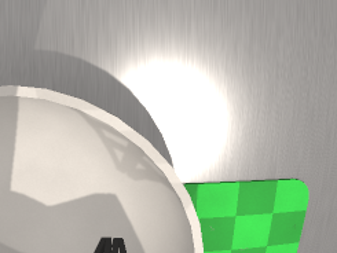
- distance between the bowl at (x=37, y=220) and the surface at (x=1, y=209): 1.8 centimeters
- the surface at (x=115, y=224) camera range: 13.7 centimeters
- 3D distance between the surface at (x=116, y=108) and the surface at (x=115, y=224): 5.2 centimeters
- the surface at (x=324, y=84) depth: 13.9 centimeters
